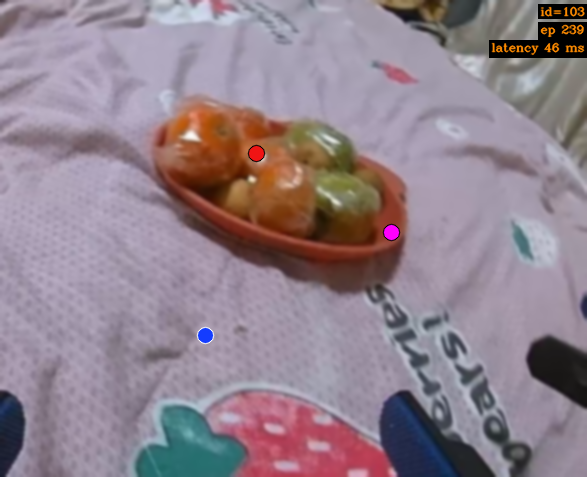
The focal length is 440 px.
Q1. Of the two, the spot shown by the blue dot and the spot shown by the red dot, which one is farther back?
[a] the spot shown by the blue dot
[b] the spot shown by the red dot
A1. b

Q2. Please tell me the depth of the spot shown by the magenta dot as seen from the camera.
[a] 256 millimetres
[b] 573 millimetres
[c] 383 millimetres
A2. a

